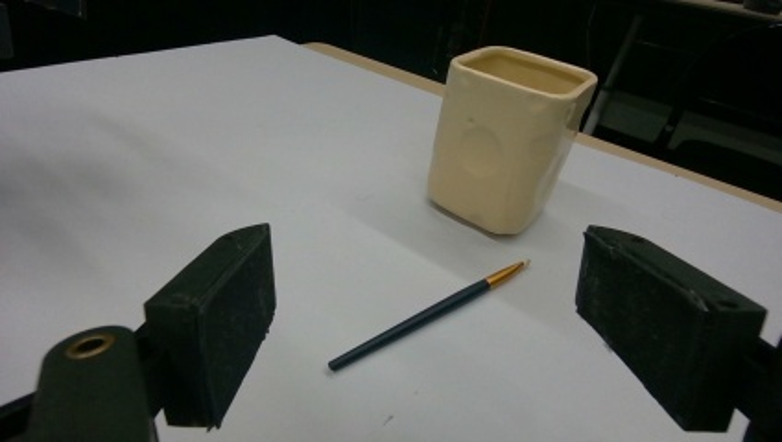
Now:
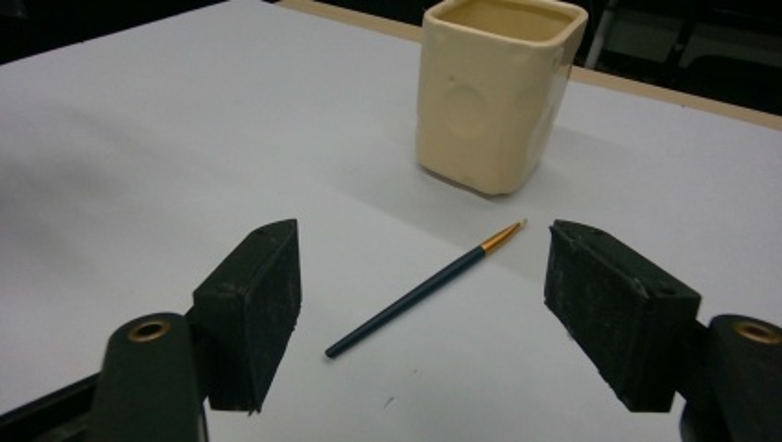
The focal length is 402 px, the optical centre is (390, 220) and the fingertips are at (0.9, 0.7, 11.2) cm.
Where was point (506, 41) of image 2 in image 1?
[525, 90]
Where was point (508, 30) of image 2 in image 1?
[526, 83]
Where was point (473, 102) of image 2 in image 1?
[488, 143]
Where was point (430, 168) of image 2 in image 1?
[440, 203]
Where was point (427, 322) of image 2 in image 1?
[430, 346]
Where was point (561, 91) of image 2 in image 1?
[568, 146]
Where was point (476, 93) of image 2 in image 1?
[493, 135]
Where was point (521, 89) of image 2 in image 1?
[534, 135]
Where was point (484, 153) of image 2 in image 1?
[494, 193]
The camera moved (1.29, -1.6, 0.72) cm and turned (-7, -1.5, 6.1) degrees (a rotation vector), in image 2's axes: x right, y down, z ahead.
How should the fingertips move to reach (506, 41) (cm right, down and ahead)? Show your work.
Match in image 1: (525, 90)
Lens distortion: small
Without the rotation = (525, 90) rotated by (7, 1.5, -6.1) degrees = (526, 16)
Parallax in y = 16 - 41 = -25 px
Pixels from centre = 16 - 220 = -204 px
Depth = (focal length × move down - pixels from centre × move ahead) / parallax = (402 × (-1.6) - (-204) × 0.72) / (-25) = (-643.2 - (-146.88)) / (-25) = -496.32 / (-25) = 19.9 cm
Right of the camera = (x - centre x) × depth / focal length = (506 - 390) × 19.9 / 402 = 5.7 cm
Down from the camera = (y - centre y) × depth / focal length = (41 - 220) × 19.9 / 402 = -8.9 cm
From the fingertips = (right, down, depth) - fingertips = (5.7, -8.9, 19.9) - (0.9, 0.7, 11.2) = (4.8, -9.6, 8.7) cm
Between the fingers? no
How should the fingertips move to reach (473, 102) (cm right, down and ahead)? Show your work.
Match in image 1: (488, 143)
Lens distortion: small
Without the rotation = (488, 143) rotated by (7, 1.5, -6.1) degrees = (491, 79)
Parallax in y = 79 - 102 = -23 px
Pixels from centre = 79 - 220 = -141 px
Depth = (focal length × move down - pixels from centre × move ahead) / parallax = (402 × (-1.6) - (-141) × 0.72) / (-23) = (-643.2 - (-101.52)) / (-23) = -541.68 / (-23) = 23.6 cm
Right of the camera = (x - centre x) × depth / focal length = (473 - 390) × 23.6 / 402 = 4.9 cm
Down from the camera = (y - centre y) × depth / focal length = (102 - 220) × 23.6 / 402 = -6.9 cm
From the fingertips = (right, down, depth) - fingertips = (4.9, -6.9, 23.6) - (0.9, 0.7, 11.2) = (4.0, -7.6, 12.4) cm
Between the fingers? no
